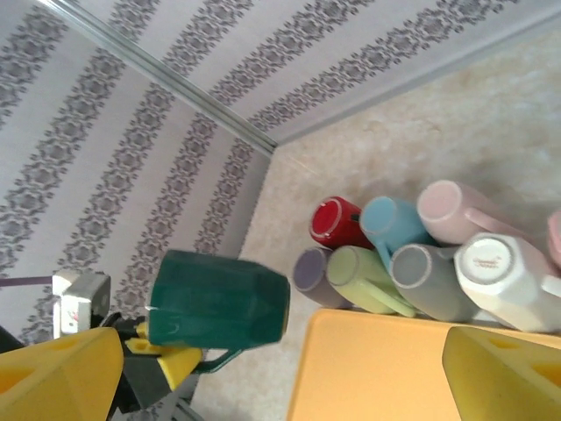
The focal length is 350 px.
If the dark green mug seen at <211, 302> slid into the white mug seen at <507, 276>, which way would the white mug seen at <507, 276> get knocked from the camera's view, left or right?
Right
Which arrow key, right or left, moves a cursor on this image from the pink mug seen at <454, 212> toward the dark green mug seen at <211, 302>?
Left
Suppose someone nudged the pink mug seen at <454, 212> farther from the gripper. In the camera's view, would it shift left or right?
Right
